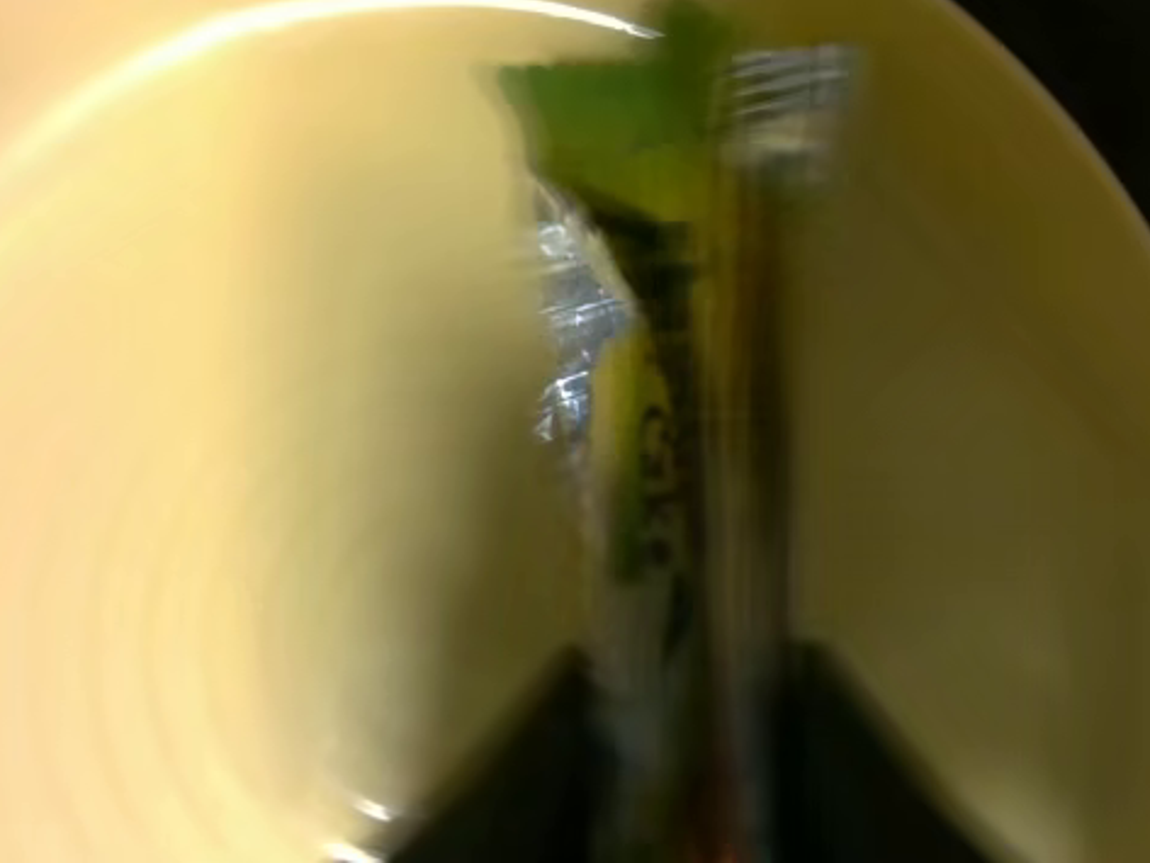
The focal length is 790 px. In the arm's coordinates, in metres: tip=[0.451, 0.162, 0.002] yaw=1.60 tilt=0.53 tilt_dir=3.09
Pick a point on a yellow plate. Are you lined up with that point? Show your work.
Yellow plate: pixel (224, 302)
Spot straight below the gripper: (683, 711)
Offset right in the picture ≈ -0.057 m
Offset up in the picture ≈ 0.049 m
Picture right, in the arm's axes = (cos(yaw), sin(yaw)) = (cos(1.60), sin(1.60)) = (-0.029, 1.000)
Picture up, in the arm's axes = (-sin(yaw), cos(yaw)) = (-1.000, -0.029)
Move = offset right × picture right + offset up × picture up = -0.057 × (-0.029, 1.000) + 0.049 × (-1.000, -0.029) = (-0.047, -0.058) m
Target = tip + move = (0.451, 0.162) + (-0.047, -0.058) = (0.404, 0.104) m
Length of the move = √((-0.047)² + (-0.058)²) = 0.075 m
Lined up (within 0.02 m)? 0.075 ≥ 0.02, so no
